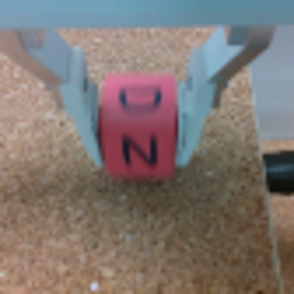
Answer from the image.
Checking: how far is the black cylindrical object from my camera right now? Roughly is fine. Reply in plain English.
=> I'd say 267 mm.
